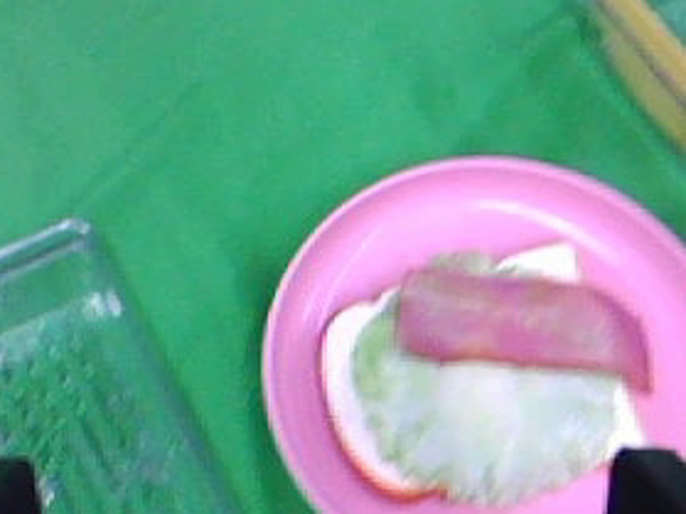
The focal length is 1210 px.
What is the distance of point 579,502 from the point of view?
1.626 feet

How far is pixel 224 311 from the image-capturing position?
55.3 cm

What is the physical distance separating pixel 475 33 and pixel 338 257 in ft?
0.498

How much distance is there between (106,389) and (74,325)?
3.5 centimetres

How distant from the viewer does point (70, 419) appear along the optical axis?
53.4cm

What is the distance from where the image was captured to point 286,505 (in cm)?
52.0

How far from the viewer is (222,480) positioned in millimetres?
522

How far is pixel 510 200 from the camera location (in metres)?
0.554

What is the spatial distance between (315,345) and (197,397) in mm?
63

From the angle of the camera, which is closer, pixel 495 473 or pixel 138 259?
pixel 495 473

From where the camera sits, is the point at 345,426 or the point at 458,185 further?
the point at 458,185

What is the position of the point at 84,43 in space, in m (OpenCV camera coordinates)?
(-0.131, -0.109, 0.610)

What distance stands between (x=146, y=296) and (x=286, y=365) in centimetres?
9.3

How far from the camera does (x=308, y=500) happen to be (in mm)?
521

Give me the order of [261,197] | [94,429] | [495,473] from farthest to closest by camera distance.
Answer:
[261,197] > [94,429] > [495,473]

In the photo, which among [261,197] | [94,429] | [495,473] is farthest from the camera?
[261,197]

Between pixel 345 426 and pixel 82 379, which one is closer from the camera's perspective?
pixel 345 426

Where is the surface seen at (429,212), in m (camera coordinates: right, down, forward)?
(0.039, -0.020, 0.554)

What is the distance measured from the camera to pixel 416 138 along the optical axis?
0.587 metres

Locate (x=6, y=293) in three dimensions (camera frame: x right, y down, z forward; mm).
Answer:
(-155, 17, 558)

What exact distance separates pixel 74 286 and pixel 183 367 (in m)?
0.065

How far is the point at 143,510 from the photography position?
0.519 m

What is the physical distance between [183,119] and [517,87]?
0.543 feet
